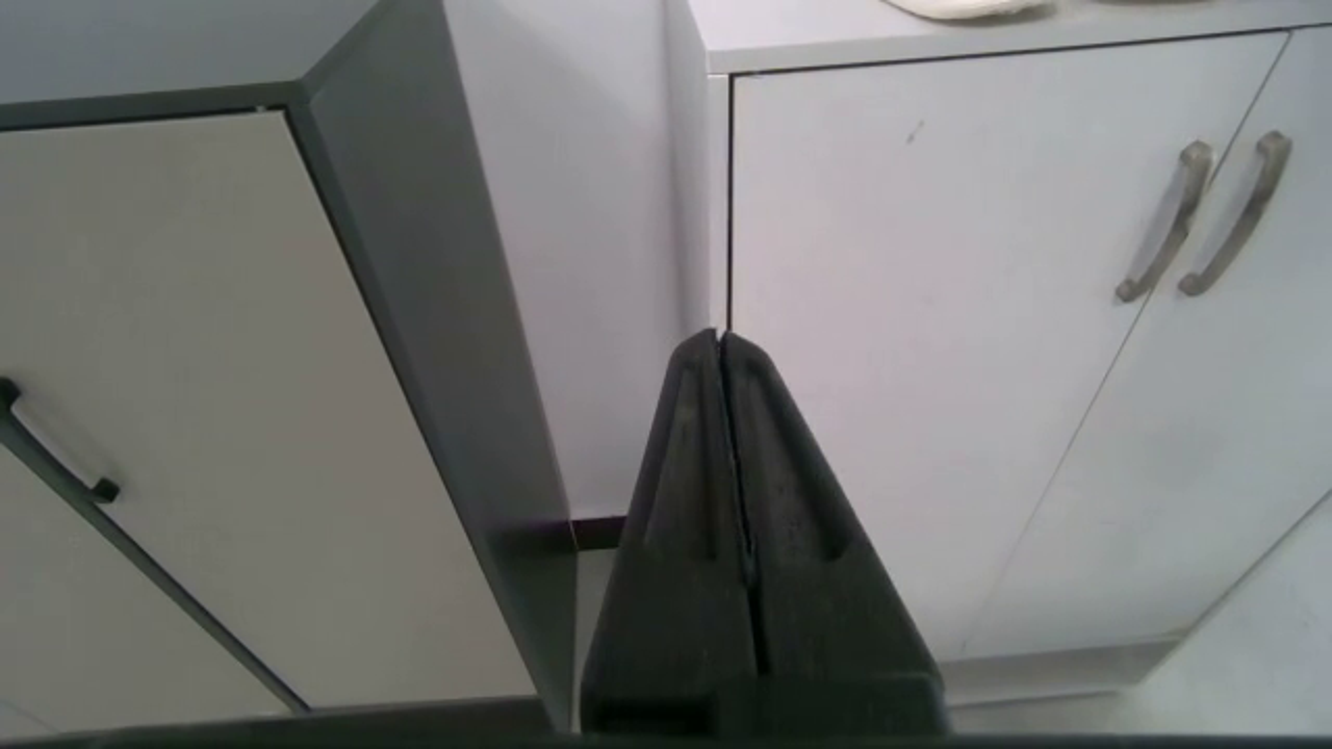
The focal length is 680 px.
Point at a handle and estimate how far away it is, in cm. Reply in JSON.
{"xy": [1274, 144], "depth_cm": 23.7}
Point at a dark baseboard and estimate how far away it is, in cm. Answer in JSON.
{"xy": [594, 529], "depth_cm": 71.8}
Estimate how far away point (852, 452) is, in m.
0.35
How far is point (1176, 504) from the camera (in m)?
0.40
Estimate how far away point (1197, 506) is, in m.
0.40
